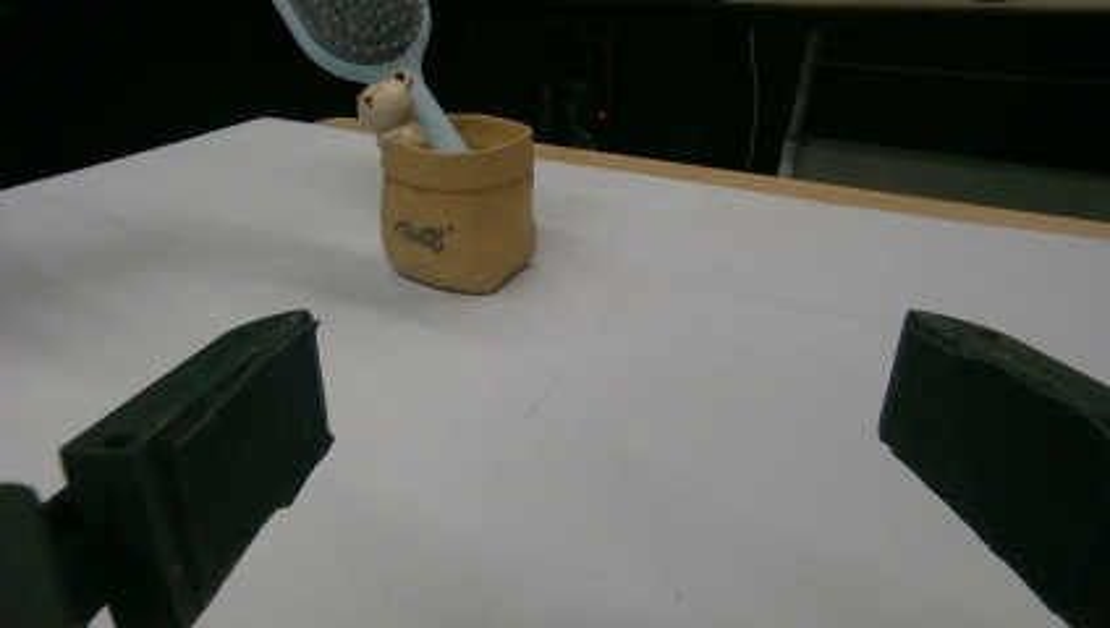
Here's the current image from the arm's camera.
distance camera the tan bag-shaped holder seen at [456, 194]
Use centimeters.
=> 27.1 centimeters, roughly.
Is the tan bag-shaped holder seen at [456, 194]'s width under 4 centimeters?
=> no
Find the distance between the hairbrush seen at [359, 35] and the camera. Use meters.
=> I'd estimate 0.280 meters.
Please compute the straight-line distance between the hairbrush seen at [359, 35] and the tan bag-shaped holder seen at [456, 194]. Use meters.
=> Approximately 0.096 meters.
